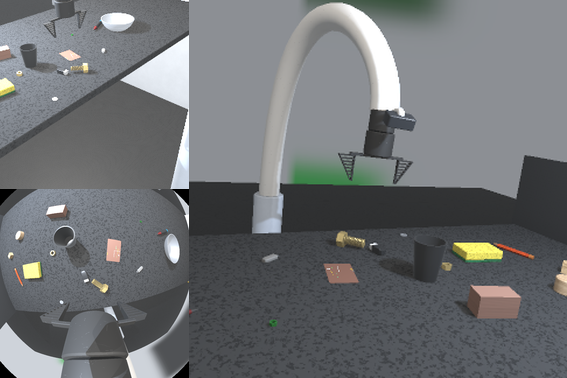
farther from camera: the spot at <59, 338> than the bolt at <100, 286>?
Yes
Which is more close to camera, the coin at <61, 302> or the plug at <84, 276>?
The plug
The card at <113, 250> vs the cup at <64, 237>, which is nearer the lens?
The cup
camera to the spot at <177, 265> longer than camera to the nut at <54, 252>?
Yes
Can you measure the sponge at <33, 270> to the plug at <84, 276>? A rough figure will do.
22 centimetres
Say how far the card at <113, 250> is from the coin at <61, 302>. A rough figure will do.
31 centimetres
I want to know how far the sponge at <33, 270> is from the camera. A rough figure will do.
24 centimetres
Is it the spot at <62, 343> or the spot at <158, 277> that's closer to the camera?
The spot at <158, 277>
